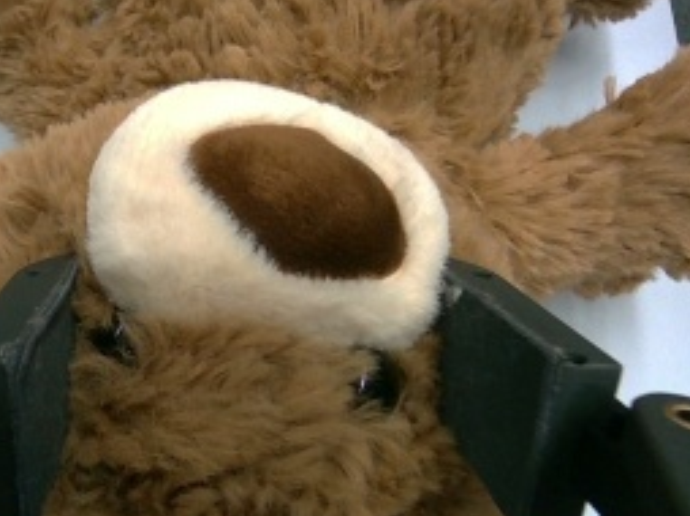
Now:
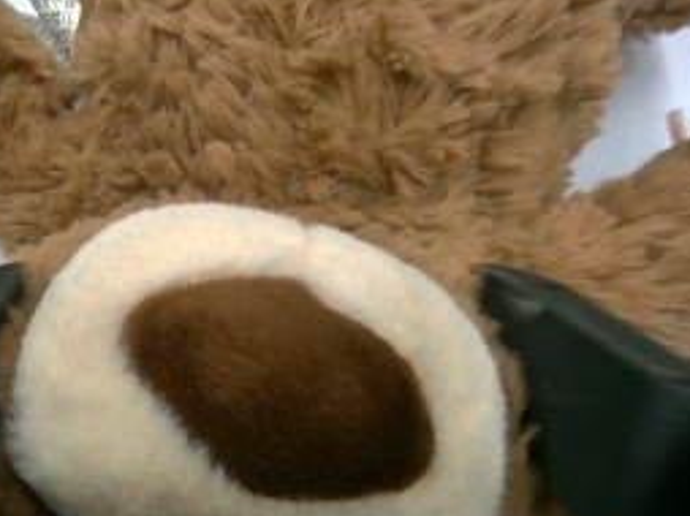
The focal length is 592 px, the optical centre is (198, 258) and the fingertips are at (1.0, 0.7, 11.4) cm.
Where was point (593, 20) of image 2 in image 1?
out of view
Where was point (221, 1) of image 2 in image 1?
out of view
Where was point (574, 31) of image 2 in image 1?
out of view
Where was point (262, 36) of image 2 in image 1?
out of view
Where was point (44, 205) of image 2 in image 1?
[68, 98]
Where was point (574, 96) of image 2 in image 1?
[523, 43]
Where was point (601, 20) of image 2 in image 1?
out of view
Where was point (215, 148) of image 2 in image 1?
[233, 49]
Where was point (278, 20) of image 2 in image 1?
out of view
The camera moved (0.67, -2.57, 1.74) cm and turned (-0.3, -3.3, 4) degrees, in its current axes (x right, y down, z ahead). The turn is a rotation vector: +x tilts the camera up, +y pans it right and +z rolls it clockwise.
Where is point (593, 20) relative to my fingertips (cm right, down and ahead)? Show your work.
Match in image 1: out of view, so can't triangulate
Depth by eye ≈ 10.4 cm
Right of the camera = (x - centre x) · depth / focal length = (593 - 198) · 10.4 / 592 = 6.9 cm
Down from the camera = (y - centre y) · depth / focal length = (20 - 258) · 10.4 / 592 = -4.2 cm
Offset = (right, down, depth) - fingertips = (6.9, -4.2, 10.4) - (1.0, 0.7, 11.4) = (5.9, -4.9, -1.0) cm
Between the fingers? no
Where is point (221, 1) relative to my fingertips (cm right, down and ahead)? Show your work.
Match in image 1: out of view, so can't triangulate
Depth by eye ≈ 10.5 cm
Right of the camera = (x - centre x) · depth / focal length = (221 - 198) · 10.5 / 592 = 0.4 cm
Down from the camera = (y - centre y) · depth / focal length = (1 - 258) · 10.5 / 592 = -4.6 cm
Offset = (right, down, depth) - fingertips = (0.4, -4.6, 10.5) - (1.0, 0.7, 11.4) = (-0.6, -5.3, -0.9) cm
Between the fingers? no
